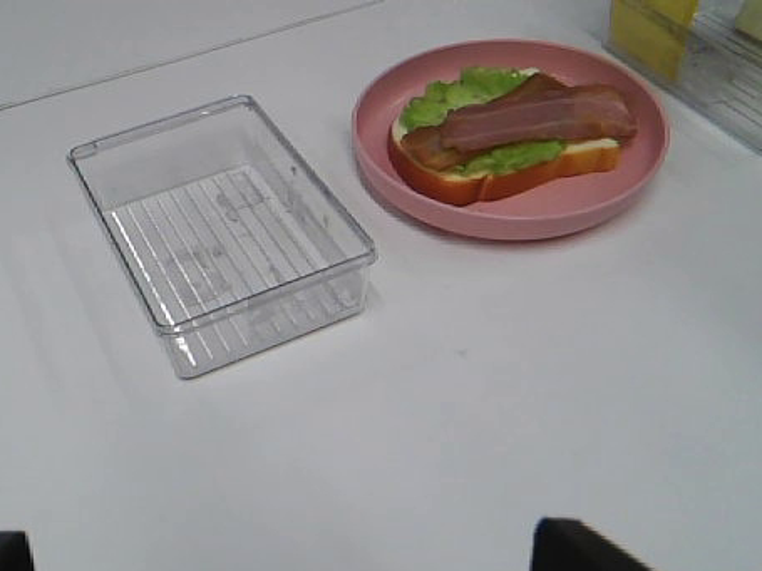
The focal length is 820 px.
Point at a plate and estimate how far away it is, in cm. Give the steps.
Location: (560, 208)
Opposite edges: (354, 140), (669, 140)
Span in pixels = 669 - 354 = 315 px
Actual span ~ 20.6 cm
Distance from the camera = focal length * actual span / span in pixels = 820 * 20.6 / 315 = 53.6 cm
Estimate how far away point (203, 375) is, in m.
0.476
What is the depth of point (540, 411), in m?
0.443
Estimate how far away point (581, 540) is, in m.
0.108
